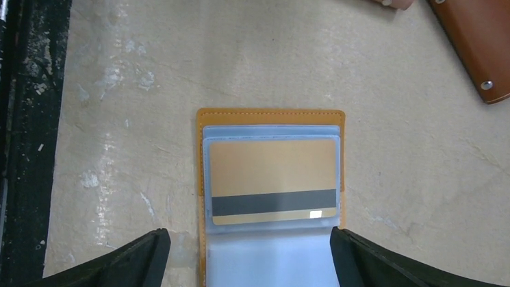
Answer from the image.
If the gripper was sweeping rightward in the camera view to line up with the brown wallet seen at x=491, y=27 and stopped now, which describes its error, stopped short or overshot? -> stopped short
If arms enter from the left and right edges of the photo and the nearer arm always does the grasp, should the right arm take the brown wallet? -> yes
